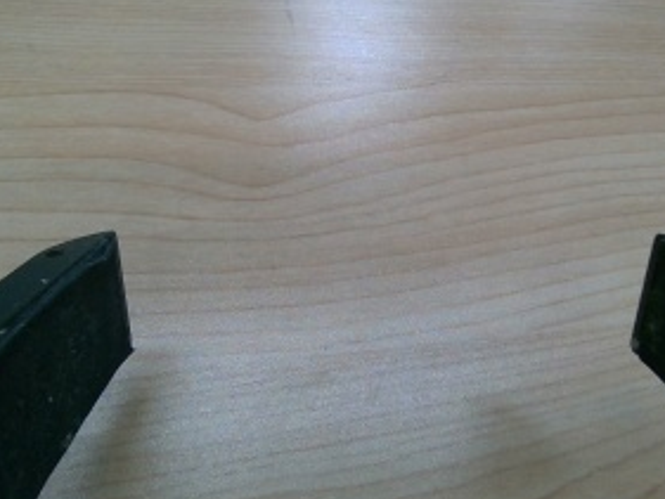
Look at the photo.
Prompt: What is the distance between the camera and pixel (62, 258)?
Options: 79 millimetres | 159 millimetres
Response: 79 millimetres

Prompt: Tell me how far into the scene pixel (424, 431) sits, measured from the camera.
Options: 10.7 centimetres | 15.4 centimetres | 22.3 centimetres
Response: 10.7 centimetres

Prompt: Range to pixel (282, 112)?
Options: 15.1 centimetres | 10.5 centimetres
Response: 15.1 centimetres

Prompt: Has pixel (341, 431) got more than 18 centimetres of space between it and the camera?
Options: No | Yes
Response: No

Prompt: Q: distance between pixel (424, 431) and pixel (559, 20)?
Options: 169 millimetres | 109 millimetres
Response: 169 millimetres

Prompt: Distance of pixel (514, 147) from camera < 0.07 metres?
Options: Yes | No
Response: No

